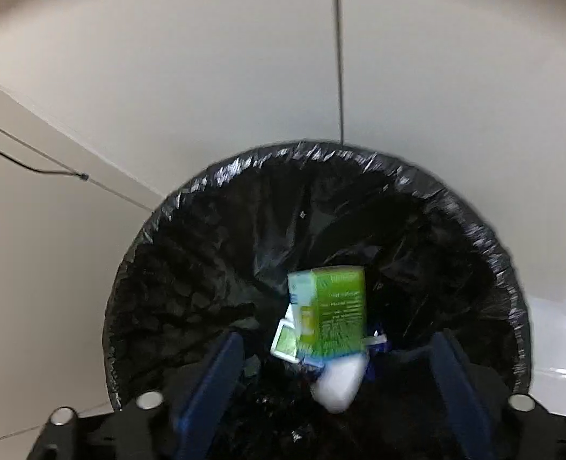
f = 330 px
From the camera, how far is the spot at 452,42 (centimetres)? ~10.9 cm
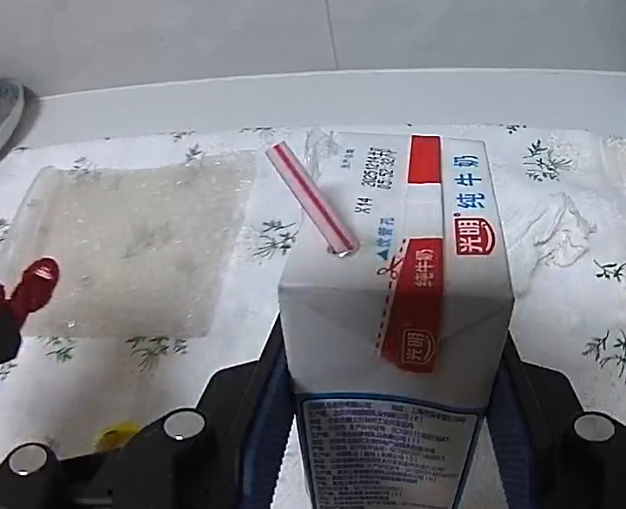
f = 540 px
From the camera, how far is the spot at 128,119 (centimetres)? ~53.4 cm
